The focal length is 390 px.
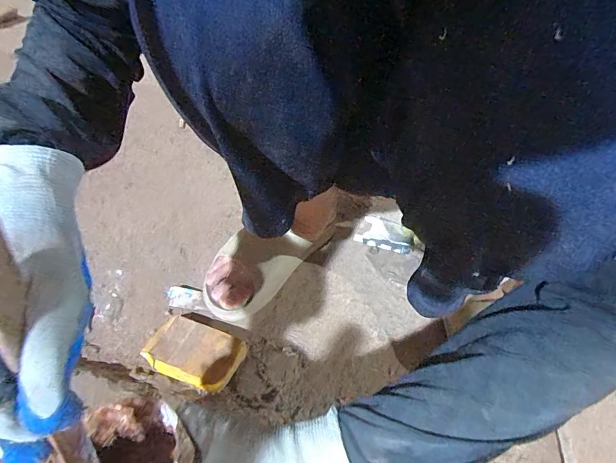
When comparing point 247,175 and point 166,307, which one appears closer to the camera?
point 247,175

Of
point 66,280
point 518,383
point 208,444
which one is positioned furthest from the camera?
point 208,444

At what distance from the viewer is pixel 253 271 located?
1.553ft

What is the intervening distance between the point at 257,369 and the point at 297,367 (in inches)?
1.76

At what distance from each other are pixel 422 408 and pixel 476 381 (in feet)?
0.118

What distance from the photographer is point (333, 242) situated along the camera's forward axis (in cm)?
57.8

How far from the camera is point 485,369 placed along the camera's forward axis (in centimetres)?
23.3

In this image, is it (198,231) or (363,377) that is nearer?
(363,377)

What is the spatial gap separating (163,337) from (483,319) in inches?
13.04

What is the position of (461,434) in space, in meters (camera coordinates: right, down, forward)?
(0.089, 0.118, 0.226)

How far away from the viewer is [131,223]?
1.831ft

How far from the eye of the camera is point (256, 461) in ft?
0.776

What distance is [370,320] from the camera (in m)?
0.485

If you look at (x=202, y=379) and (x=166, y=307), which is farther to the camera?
(x=166, y=307)

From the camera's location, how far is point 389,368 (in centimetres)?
44.1

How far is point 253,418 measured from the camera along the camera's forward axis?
0.370 meters

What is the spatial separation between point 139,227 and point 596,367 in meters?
0.534

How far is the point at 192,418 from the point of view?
0.278 metres

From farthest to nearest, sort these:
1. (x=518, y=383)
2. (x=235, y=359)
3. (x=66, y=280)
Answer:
(x=235, y=359) > (x=518, y=383) > (x=66, y=280)

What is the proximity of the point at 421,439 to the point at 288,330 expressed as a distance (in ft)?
0.827

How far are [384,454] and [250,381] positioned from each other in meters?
0.213

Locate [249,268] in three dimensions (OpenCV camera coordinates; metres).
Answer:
(-0.072, 0.046, 0.476)

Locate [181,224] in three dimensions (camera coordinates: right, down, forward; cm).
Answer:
(-18.9, -1.0, 57.9)
